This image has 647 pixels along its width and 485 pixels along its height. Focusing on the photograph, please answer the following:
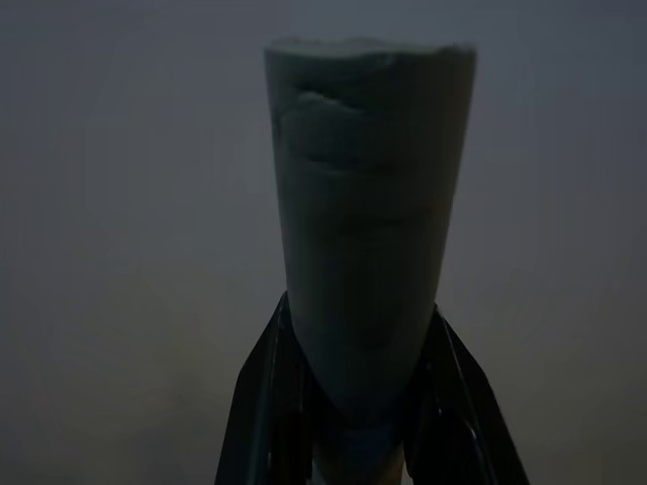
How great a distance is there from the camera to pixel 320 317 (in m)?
0.062

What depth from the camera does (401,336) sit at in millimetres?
65

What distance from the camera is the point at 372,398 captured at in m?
0.072

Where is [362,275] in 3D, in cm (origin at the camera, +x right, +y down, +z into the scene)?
(0.5, 0.5, 5.8)

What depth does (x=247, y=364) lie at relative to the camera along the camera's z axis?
0.231 feet

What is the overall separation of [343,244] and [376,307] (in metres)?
0.011

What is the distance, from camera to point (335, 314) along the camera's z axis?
61 mm

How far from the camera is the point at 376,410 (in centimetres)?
7.4

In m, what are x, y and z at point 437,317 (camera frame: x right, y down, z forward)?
(0.020, 0.014, 0.075)

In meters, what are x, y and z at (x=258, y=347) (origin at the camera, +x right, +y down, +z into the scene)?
(-0.012, 0.018, 0.072)

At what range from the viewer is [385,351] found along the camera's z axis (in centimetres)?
6.6

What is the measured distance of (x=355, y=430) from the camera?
0.073 m

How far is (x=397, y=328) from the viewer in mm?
64

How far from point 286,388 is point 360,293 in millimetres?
20
